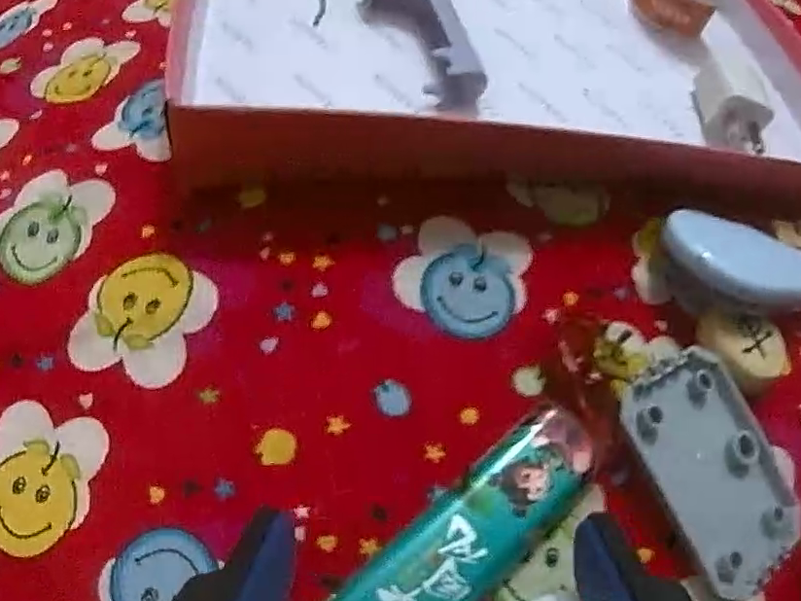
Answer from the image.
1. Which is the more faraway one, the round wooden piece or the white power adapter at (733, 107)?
the white power adapter
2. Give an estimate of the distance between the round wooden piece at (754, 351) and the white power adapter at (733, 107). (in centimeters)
10.7 cm
